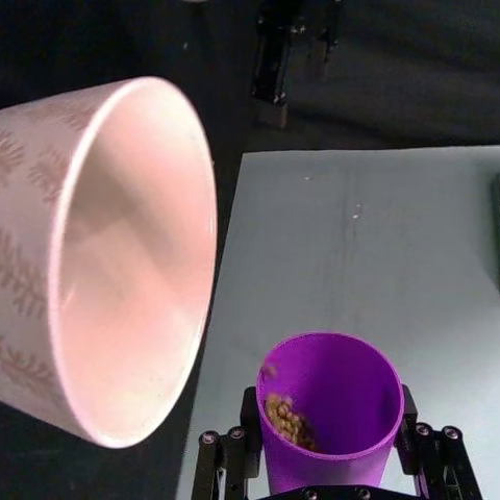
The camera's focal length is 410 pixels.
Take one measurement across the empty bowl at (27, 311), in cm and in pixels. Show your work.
Physical span ≈ 9.8 cm
Edge pixels: (91, 88), (91, 442)
Span in the image = 442 - 88 = 354 px
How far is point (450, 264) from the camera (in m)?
0.82
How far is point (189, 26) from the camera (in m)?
0.36
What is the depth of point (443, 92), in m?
0.84
